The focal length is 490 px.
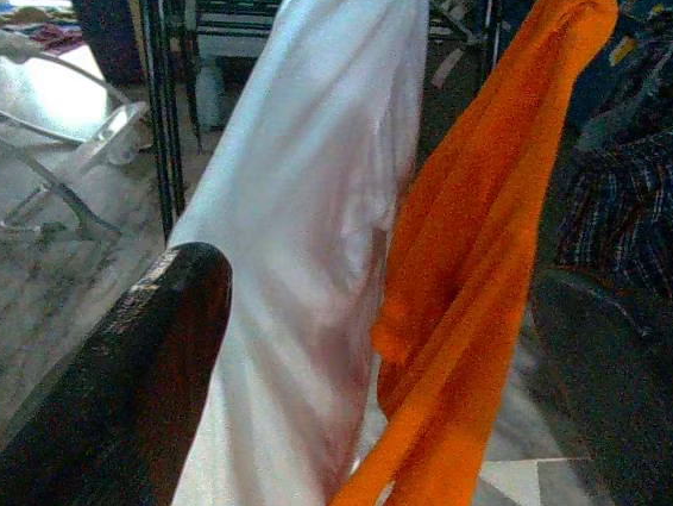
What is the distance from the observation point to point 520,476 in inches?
30.91

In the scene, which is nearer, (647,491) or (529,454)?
(647,491)

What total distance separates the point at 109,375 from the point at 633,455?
73 millimetres

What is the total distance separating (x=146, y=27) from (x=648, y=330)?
713mm

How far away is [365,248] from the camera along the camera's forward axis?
1.211 ft

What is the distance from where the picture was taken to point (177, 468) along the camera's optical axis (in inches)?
3.10

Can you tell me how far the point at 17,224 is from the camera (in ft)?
3.406

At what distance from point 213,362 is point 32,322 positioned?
95.8cm

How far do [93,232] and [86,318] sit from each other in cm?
17.2

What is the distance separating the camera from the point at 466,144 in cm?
31.6

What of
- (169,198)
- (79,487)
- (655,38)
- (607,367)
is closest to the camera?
(79,487)

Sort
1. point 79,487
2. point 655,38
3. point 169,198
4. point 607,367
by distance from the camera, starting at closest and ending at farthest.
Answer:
point 79,487, point 607,367, point 655,38, point 169,198

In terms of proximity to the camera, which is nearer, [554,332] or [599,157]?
[554,332]

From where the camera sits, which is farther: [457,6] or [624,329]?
[457,6]

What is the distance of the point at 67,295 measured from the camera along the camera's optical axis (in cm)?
93.2

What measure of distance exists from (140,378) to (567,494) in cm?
90.3

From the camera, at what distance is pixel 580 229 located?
1.627 feet

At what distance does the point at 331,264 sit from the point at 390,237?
0.094 m

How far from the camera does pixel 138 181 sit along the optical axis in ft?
3.859

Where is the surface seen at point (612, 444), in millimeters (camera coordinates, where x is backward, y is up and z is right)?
(-73, -30, 43)

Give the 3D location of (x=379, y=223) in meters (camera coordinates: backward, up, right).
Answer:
(-0.387, 0.024, 0.035)

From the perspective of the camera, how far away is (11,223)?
1038 mm

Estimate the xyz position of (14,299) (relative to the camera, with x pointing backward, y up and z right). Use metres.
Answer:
(-0.919, -0.087, -0.602)
